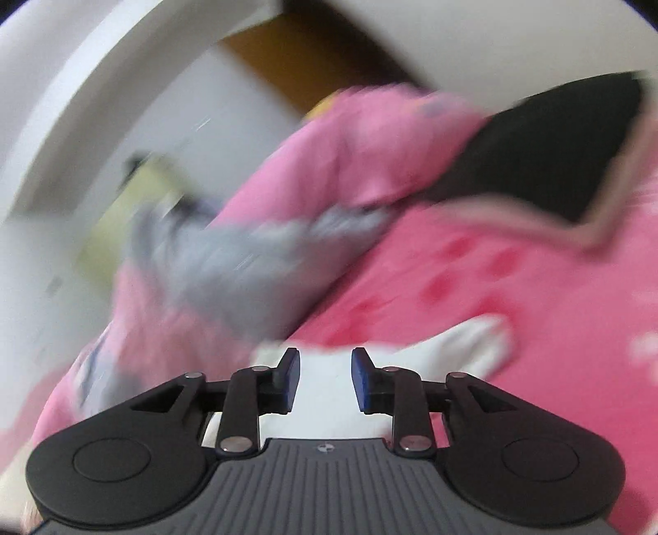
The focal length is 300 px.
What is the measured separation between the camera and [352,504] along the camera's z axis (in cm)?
4.1

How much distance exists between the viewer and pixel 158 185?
6.155 ft

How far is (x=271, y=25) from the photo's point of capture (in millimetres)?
1721

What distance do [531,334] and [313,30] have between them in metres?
2.52

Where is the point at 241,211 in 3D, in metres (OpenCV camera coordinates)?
(-0.163, -0.138, 0.570)

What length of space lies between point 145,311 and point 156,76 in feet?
8.45

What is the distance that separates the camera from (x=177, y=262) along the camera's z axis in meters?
0.51

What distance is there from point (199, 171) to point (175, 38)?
1320 mm

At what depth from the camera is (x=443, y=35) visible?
3.406 feet

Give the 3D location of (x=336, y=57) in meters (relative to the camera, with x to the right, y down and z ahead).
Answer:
(0.078, -1.672, 1.843)

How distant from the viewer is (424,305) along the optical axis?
0.30 metres

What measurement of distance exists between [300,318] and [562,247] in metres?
0.41

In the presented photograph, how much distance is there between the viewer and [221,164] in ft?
7.45

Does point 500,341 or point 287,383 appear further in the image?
point 500,341

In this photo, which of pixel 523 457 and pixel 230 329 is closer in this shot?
pixel 523 457

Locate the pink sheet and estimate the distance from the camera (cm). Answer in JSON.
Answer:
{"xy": [534, 288], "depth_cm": 19.7}

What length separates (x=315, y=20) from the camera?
1.66 metres

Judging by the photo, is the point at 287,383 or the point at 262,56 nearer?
the point at 287,383
